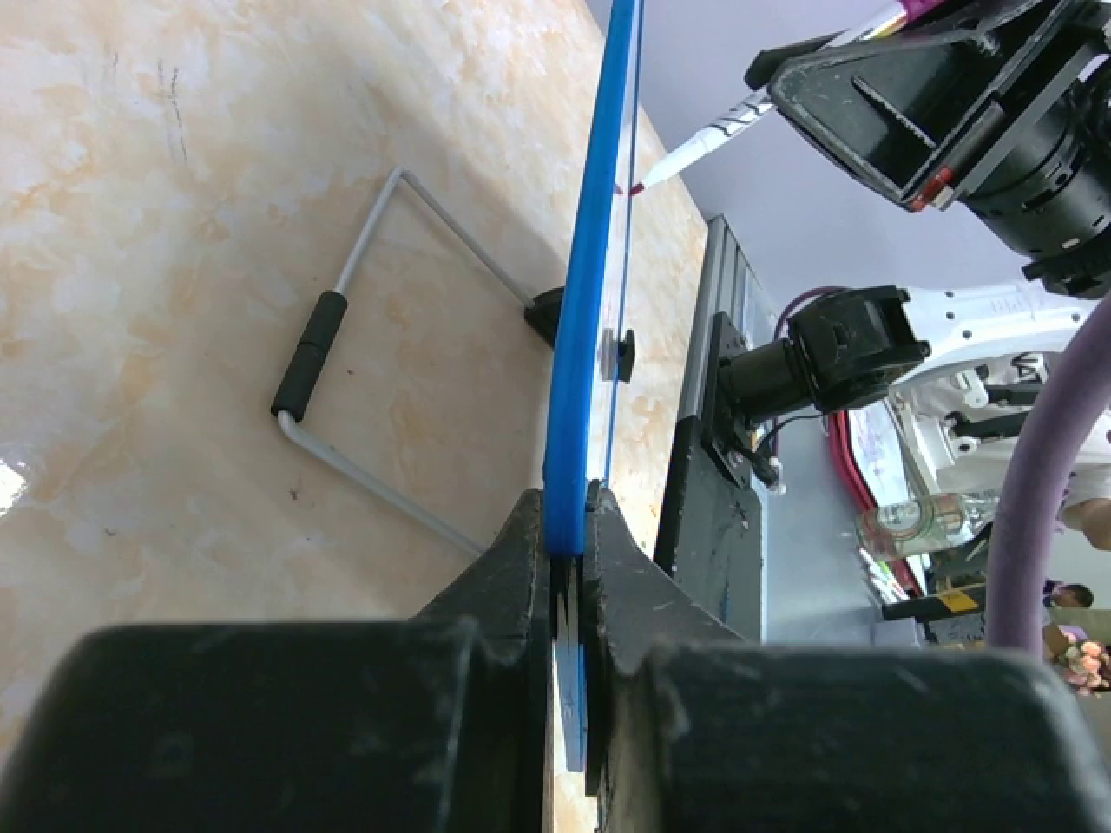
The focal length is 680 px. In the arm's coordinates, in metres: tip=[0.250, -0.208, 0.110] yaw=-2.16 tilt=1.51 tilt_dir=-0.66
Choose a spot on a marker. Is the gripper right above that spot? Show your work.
Marker: pixel (886, 26)
Going straight down, the gripper lands at: (300, 602)
Offset right in the image ≈ 0.074 m
Offset up in the image ≈ 0.211 m
Image right, in the arm's axes = (cos(yaw), sin(yaw)) = (cos(-2.16), sin(-2.16)) = (-0.556, -0.831)
Image up, in the arm's axes = (-sin(yaw), cos(yaw)) = (0.831, -0.556)
Move = offset right × image right + offset up × image up = 0.074 × (-0.556, -0.831) + 0.211 × (0.831, -0.556) = (0.134, -0.179) m
Target = tip + move = (0.250, -0.208) + (0.134, -0.179) = (0.384, -0.387) m
Distance to move = √(0.134² + (-0.179)²) = 0.224 m
Lined up (within 0.02 m)? 0.224 ≥ 0.02, so no
